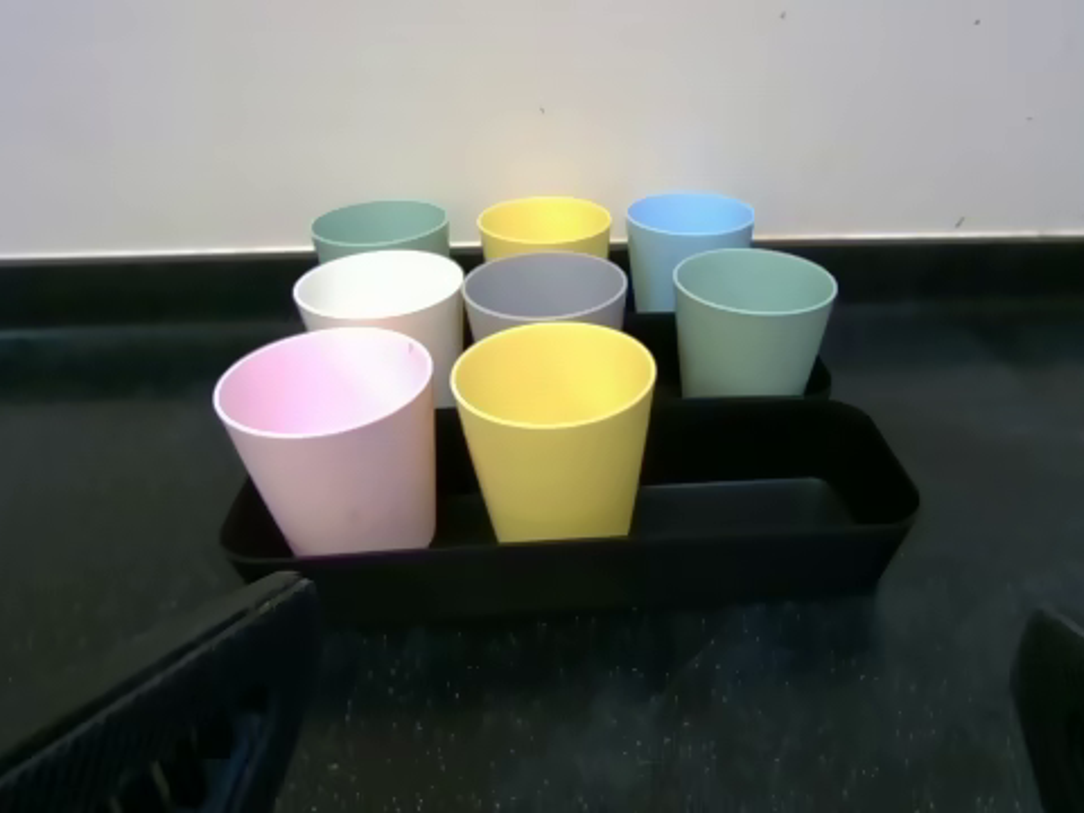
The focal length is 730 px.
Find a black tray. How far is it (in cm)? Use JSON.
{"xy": [777, 493], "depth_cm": 34.7}
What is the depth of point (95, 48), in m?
0.40
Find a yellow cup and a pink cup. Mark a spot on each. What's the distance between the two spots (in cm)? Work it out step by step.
Yellow cup: pixel (552, 382), depth ≈ 29.7 cm
Pink cup: pixel (321, 398), depth ≈ 29.0 cm
Difference across the image ≈ 9.1 cm
Depth difference = 29.7 − 29.0 = 0.7 cm
Straight-line distance = √(difference across the image² + depth difference²) = √(9.1² + 0.7²) = 9.1 cm
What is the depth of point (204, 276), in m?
0.46
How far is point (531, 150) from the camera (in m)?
0.44
